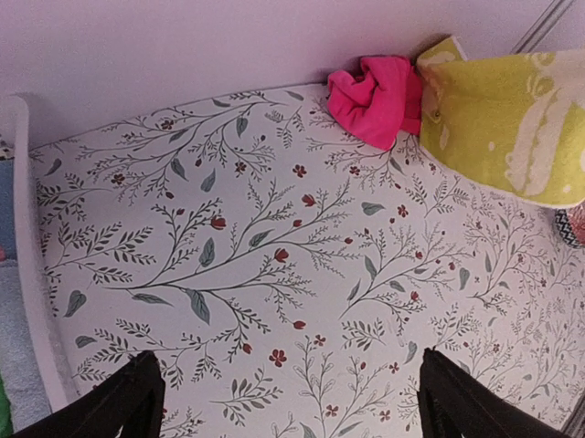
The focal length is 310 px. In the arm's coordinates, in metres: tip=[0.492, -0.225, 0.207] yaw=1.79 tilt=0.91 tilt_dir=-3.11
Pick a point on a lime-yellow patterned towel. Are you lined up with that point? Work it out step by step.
Lime-yellow patterned towel: pixel (505, 118)
Where the gripper would land if lowered vertically: (240, 358)
Gap right in the picture ≈ 0.258 m
Gap up in the picture ≈ 0.225 m
Picture right, in the arm's axes = (cos(yaw), sin(yaw)) = (cos(1.79), sin(1.79)) = (-0.217, 0.976)
Picture up, in the arm's axes = (-sin(yaw), cos(yaw)) = (-0.976, -0.217)
Move = gap right × picture right + gap up × picture up = 0.258 × (-0.217, 0.976) + 0.225 × (-0.976, -0.217) = (-0.276, 0.203) m
New position = tip + move = (0.492, -0.225) + (-0.276, 0.203) = (0.216, -0.022) m
Distance to move = √((-0.276)² + 0.203²) = 0.343 m
Lined up (within 0.02 m)? 0.343 ≥ 0.02, so no
